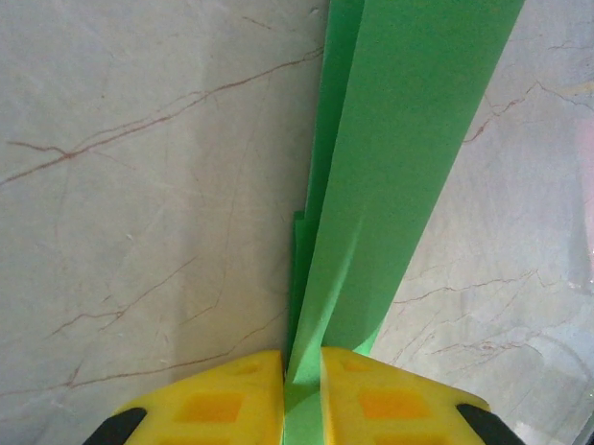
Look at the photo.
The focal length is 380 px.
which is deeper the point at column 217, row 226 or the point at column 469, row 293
The point at column 469, row 293

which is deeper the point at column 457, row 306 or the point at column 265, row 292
The point at column 457, row 306

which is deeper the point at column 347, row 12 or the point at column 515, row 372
The point at column 515, row 372

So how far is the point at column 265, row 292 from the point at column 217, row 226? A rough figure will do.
Approximately 2 centimetres

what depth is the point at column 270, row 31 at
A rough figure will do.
Approximately 8 centimetres

